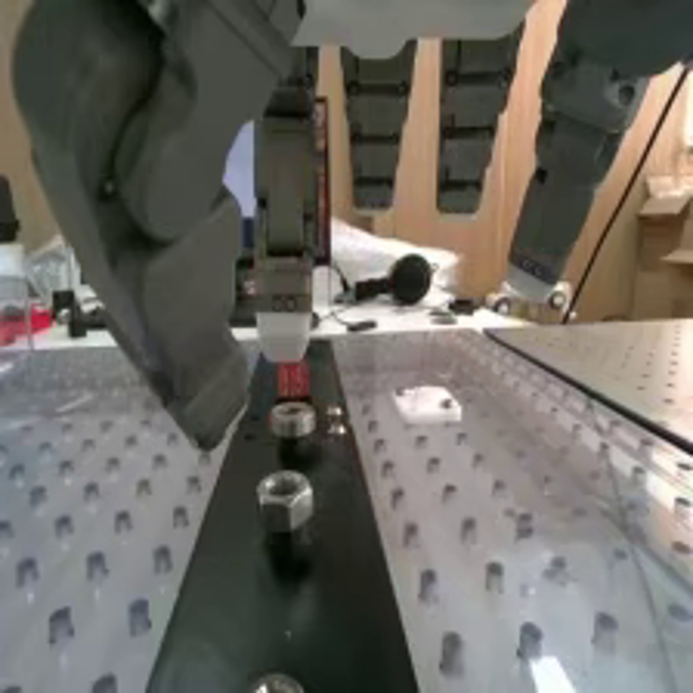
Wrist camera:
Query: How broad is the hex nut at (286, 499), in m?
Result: Approximately 0.018 meters.
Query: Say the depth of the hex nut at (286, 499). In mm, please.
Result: Approximately 146 millimeters.
